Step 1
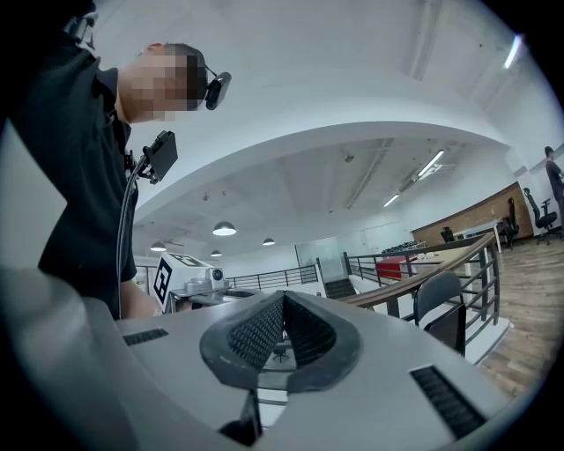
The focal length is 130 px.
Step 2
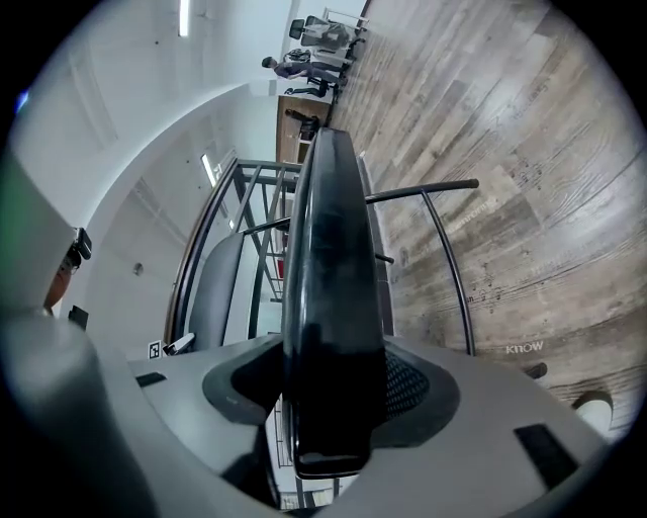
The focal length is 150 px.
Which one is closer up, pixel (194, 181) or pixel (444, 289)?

Pixel (444, 289)

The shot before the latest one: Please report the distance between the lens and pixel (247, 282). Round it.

6.5 m

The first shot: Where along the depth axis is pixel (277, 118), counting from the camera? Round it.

0.9 m

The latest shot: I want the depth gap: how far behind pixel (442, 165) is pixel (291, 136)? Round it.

3.2 m

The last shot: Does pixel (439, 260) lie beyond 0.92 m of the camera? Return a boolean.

False

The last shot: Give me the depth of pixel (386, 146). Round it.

0.8 m

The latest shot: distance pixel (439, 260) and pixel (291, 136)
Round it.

5.0 m

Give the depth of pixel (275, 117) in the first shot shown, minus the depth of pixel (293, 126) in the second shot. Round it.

-2.5 m

